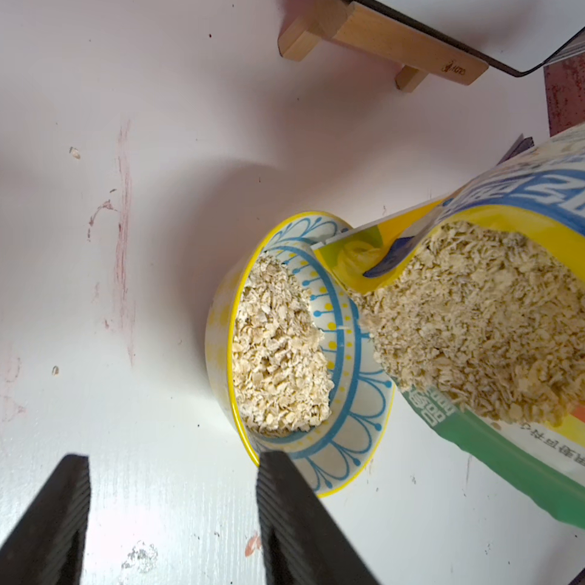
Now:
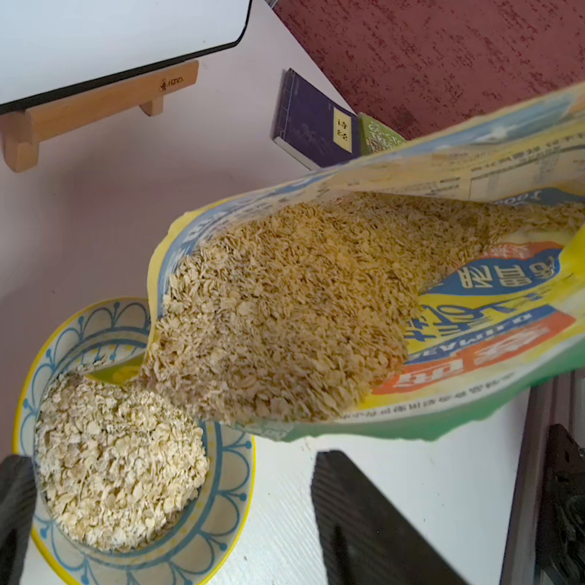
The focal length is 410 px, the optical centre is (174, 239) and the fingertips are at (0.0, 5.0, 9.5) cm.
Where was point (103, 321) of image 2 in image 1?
[321, 234]
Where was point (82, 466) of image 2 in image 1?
[260, 334]
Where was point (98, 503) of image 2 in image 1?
[250, 371]
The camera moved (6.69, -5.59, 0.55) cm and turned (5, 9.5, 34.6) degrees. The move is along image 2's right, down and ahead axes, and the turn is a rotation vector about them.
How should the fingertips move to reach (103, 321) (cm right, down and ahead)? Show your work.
Match in image 1: (321, 234)
Lens distortion: small
With the camera's turn undone = (321, 234) rotated by (-5, -9.5, -34.6) degrees = (234, 208)
Disparity in x = 234 - 103 = 131 px
Pixels from centre = 234 - 174 = 60 px
Depth = (focal length · move right - pixels from centre · move ahead) / disparity = (410 · 6.69 - 60 · 0.55) / 131 = (2742.9 - 33) / 131 = 2709.9 / 131 = 20.7 cm
Right of the camera ≈ -3.6 cm
Down from the camera ≈ 3.9 cm
From the fingertips = (right, down, depth) - fingertips = (-3.6, 3.9, 20.7) - (0.0, 5.0, 9.5) = (-3.6, -1.1, 11.2) cm
Would closing now pinch that exact spot? no
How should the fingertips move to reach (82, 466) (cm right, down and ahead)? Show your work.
Match in image 1: (260, 334)
Lens distortion: small
With the camera's turn undone = (260, 334) rotated by (-5, -9.5, -34.6) degrees = (244, 321)
Disparity in x = 244 - 82 = 162 px
Pixels from centre = 244 - 174 = 70 px
Depth = (focal length · move right - pixels from centre · move ahead) / disparity = (410 · 6.69 - 70 · 0.55) / 162 = (2742.9 - 38.5) / 162 = 2704.4 / 162 = 16.7 cm
Right of the camera ≈ -3.7 cm
Down from the camera ≈ 8.7 cm
From the fingertips = (right, down, depth) - fingertips = (-3.7, 8.7, 16.7) - (0.0, 5.0, 9.5) = (-3.7, 3.7, 7.2) cm
Would closing now pinch that exact spot? no
